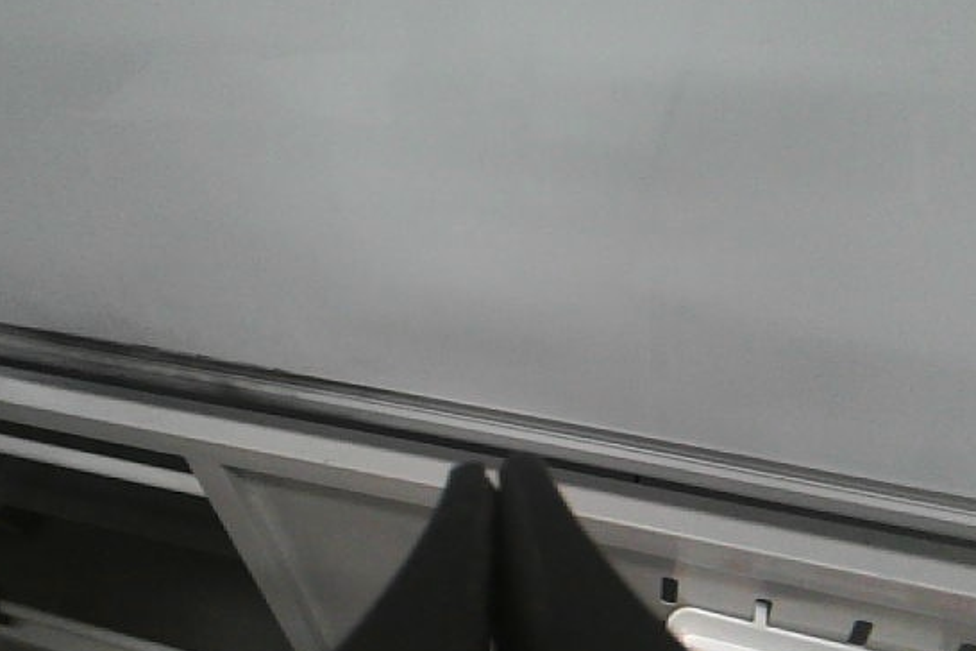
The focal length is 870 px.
Operator: How far does the whiteboard located at (671, 158) sit from the gripper fingertips? I need it in m.
Robot: 0.150 m
